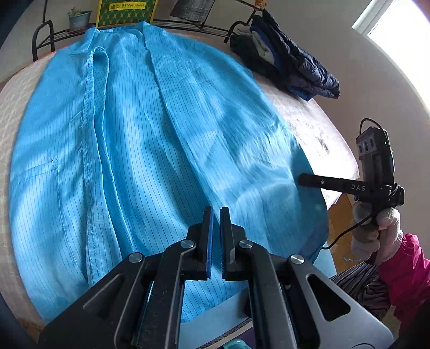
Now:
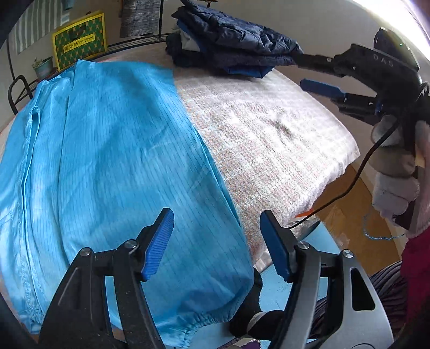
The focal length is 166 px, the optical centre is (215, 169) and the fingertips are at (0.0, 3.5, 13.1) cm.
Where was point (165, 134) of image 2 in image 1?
[278, 127]
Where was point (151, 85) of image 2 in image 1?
[250, 81]
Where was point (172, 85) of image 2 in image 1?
[260, 87]
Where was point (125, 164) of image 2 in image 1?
[258, 142]
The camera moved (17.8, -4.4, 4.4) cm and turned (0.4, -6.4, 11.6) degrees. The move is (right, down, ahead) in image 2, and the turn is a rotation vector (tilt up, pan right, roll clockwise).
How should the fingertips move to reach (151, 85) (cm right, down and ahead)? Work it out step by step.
Same point in image 1: (250, 81)
Lens distortion: too large to triangulate
Depth by eye ~ 24.8 cm
Right of the camera ~ -11.1 cm
Down from the camera ~ -14.6 cm
Offset = (right, down, depth) - fingertips = (-11.1, -14.6, 24.8) - (0.0, 3.5, 13.1) = (-11.1, -18.1, 11.7) cm
Between the fingers? no
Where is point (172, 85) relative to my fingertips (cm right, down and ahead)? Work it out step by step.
Same point in image 1: (260, 87)
Lens distortion: too large to triangulate
Depth by eye ~ 27.6 cm
Right of the camera ~ -8.0 cm
Down from the camera ~ -15.7 cm
Offset = (right, down, depth) - fingertips = (-8.0, -15.7, 27.6) - (0.0, 3.5, 13.1) = (-8.0, -19.2, 14.5) cm
Between the fingers? no
